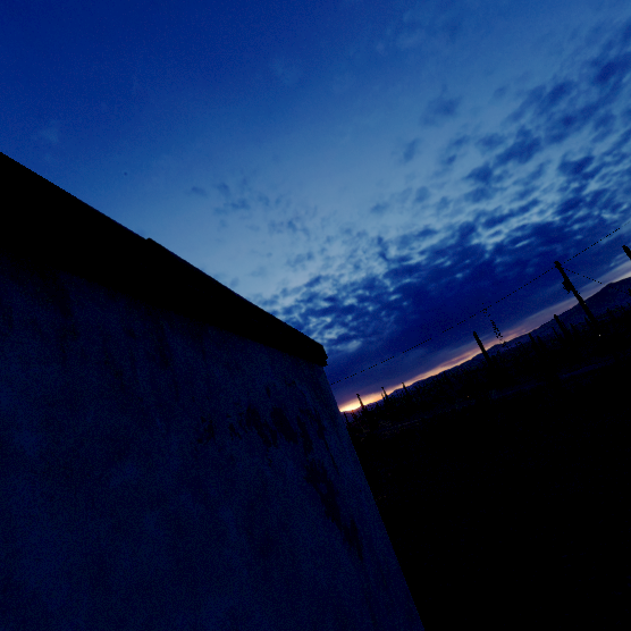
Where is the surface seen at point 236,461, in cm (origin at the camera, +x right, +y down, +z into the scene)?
(-37, 68, 166)

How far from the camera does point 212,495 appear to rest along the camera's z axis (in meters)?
1.39

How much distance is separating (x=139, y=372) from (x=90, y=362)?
0.20m

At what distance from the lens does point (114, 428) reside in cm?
110

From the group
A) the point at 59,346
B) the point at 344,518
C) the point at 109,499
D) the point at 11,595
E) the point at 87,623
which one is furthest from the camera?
the point at 344,518

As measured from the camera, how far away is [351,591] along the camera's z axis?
2.23m

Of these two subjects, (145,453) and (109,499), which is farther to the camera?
(145,453)

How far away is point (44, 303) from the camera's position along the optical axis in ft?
3.52

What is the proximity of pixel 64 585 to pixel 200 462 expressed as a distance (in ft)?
2.09

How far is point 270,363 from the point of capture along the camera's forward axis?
106 inches

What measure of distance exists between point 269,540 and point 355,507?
1753mm

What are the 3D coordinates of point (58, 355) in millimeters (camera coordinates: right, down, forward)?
(-730, 119, 1035)

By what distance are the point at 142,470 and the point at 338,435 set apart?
2.79 metres

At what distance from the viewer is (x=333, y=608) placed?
1.90 meters

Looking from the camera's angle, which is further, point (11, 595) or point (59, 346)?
point (59, 346)

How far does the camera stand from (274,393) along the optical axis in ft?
8.17

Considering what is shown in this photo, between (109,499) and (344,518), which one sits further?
(344,518)

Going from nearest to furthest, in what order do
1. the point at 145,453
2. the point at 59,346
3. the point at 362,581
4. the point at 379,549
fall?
1. the point at 59,346
2. the point at 145,453
3. the point at 362,581
4. the point at 379,549

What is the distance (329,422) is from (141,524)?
2.66 metres

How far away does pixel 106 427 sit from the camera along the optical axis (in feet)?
3.52

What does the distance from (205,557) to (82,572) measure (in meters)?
0.48

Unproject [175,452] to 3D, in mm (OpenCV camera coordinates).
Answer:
(-509, 501, 1302)

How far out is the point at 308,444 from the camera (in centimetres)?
269
